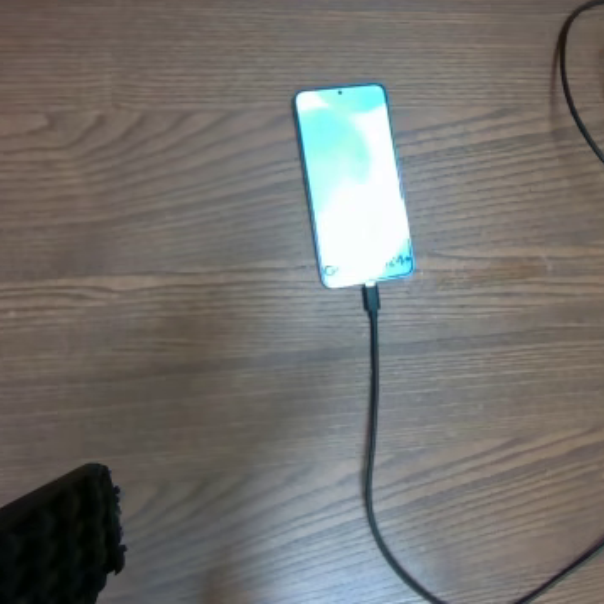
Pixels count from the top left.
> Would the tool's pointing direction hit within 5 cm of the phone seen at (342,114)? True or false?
True.
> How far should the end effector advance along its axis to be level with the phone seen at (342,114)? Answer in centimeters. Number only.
39
